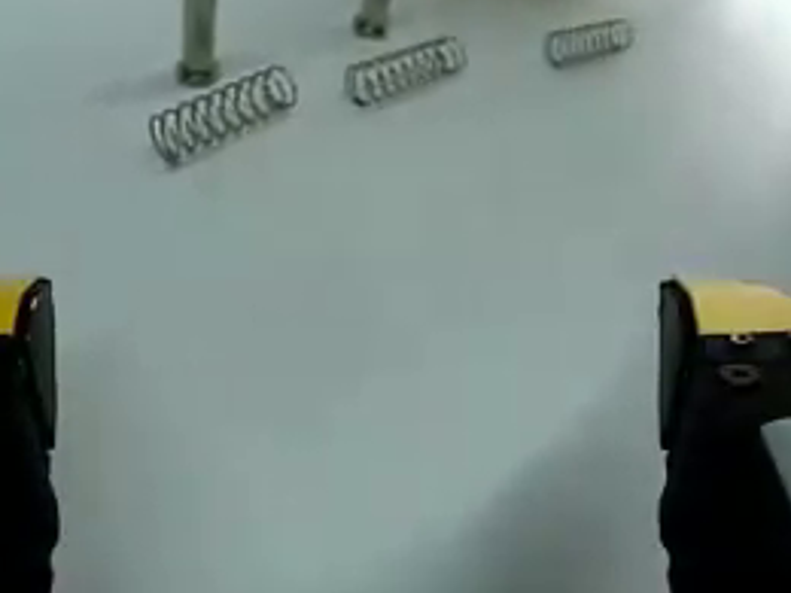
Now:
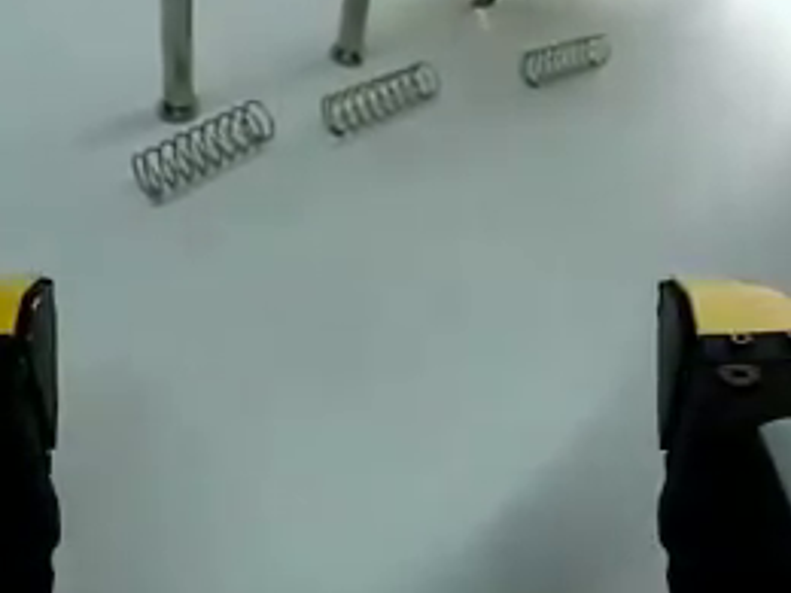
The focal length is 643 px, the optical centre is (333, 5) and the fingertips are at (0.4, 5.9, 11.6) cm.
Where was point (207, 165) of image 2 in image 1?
[226, 130]
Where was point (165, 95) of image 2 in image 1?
[185, 58]
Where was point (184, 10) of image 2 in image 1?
out of view
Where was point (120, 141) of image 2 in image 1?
[137, 101]
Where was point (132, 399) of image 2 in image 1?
[136, 370]
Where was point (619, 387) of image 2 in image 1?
[619, 374]
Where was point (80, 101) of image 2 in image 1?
[95, 65]
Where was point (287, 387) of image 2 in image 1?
[303, 363]
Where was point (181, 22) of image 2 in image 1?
out of view
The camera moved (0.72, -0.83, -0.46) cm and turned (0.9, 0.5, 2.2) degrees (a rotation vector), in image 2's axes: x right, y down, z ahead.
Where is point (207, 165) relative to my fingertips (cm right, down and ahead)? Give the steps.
Same point in image 1: (226, 130)
Lens distortion: too large to triangulate
Depth by eye ≈ 21.3 cm
Right of the camera ≈ -4.3 cm
Down from the camera ≈ 5.5 cm
From the fingertips = (right, down, depth) − fingertips = (-4.3, 5.5, 21.3) − (0.4, 5.9, 11.6) = (-4.7, -0.4, 9.7) cm
Would closing now pinch that exact spot? no
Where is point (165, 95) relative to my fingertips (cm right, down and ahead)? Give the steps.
Same point in image 1: (185, 58)
Lens distortion: too large to triangulate
Depth by eye ≈ 23.1 cm
Right of the camera ≈ -6.2 cm
Down from the camera ≈ 3.4 cm
From the fingertips = (right, down, depth) − fingertips = (-6.2, 3.4, 23.1) − (0.4, 5.9, 11.6) = (-6.6, -2.5, 11.5) cm
Would closing now pinch that exact spot? no
